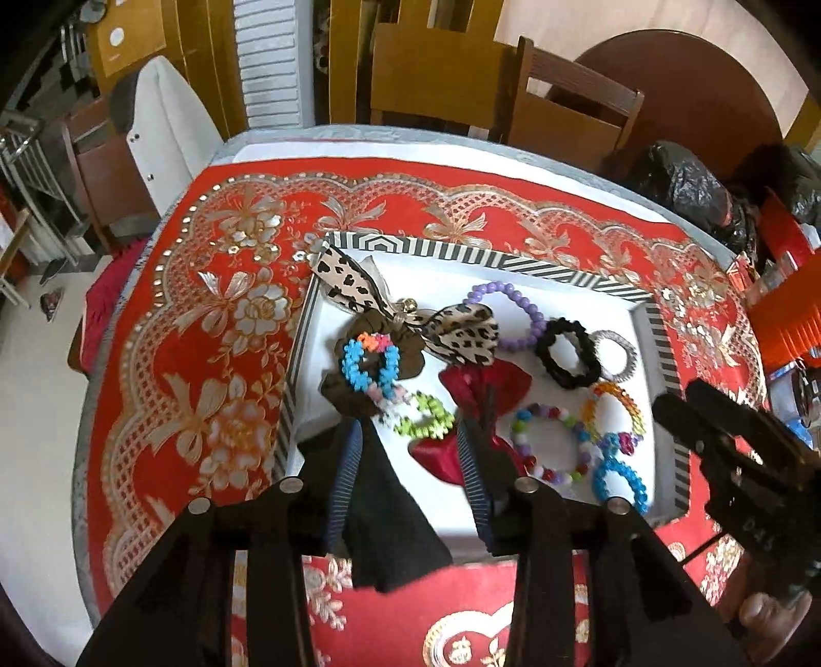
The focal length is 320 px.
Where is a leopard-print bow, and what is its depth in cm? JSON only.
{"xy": [463, 332], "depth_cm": 21.1}
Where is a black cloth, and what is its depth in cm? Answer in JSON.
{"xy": [389, 538], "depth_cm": 13.9}
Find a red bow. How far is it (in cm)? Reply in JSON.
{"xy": [468, 380], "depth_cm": 22.0}
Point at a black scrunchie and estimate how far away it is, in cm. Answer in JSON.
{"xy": [557, 327], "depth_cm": 25.5}
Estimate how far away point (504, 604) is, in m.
0.16
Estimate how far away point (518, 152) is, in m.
0.41
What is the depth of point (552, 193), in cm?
36.7
